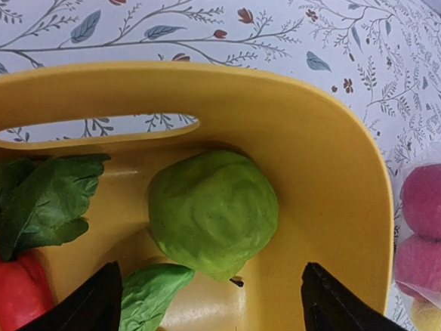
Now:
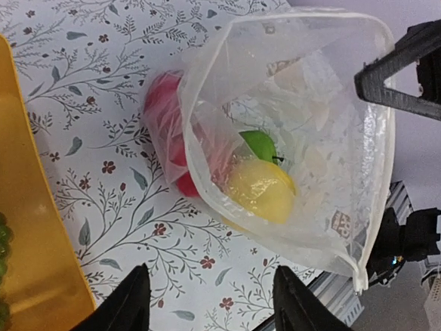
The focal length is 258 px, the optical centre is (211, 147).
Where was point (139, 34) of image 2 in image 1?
[378, 94]
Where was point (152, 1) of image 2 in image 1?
[388, 42]
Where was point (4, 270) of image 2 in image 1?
out of view
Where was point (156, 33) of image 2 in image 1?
[391, 99]
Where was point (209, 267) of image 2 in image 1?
out of view
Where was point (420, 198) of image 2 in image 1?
out of view
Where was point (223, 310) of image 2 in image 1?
out of view
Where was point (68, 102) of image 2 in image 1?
hidden
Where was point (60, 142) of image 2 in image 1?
hidden
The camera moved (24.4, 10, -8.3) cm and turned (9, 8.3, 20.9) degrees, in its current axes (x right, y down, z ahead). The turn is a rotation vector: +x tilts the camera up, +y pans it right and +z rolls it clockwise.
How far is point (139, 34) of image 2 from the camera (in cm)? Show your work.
Match in image 1: (378, 94)
Lens distortion: too large to triangulate
Depth by eye ≈ 37.1 cm
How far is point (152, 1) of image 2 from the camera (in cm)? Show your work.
Match in image 1: (388, 42)
Lens distortion: too large to triangulate
Depth by eye ≈ 40.8 cm
